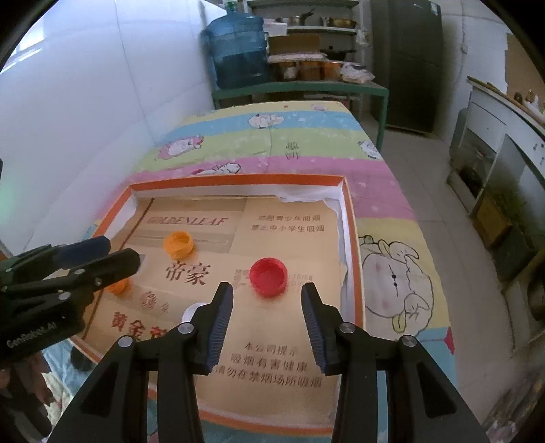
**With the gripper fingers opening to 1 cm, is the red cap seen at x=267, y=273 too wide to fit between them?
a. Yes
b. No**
a

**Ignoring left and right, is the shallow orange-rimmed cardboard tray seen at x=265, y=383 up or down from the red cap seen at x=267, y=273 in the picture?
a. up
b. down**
b

